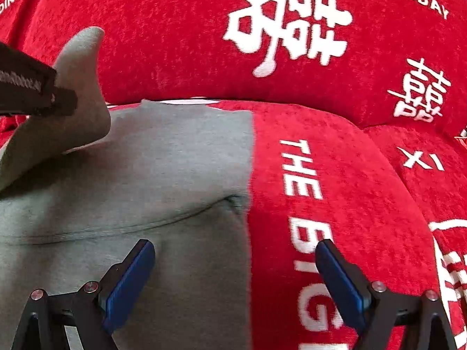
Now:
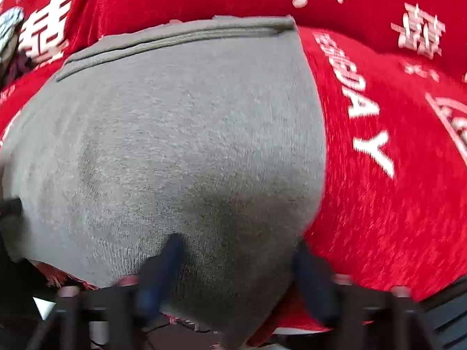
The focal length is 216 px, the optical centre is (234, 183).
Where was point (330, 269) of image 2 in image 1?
on the gripper
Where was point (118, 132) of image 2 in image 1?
out of view
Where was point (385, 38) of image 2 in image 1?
[378, 110]
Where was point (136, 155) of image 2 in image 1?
out of view
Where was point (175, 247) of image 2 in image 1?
on the gripper
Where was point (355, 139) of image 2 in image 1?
out of view
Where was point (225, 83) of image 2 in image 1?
out of view
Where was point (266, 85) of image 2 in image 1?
out of view
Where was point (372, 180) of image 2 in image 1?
out of view
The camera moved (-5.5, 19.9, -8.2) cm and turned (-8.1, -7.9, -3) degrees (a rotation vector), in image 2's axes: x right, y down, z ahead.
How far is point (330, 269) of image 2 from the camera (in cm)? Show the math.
Same point in image 1: it moves with the camera, so can't triangulate
Depth by eye ≈ 8.4 cm
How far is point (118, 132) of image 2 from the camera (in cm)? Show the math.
Same point in image 1: out of view, so can't triangulate
Depth by eye ≈ 14.1 cm
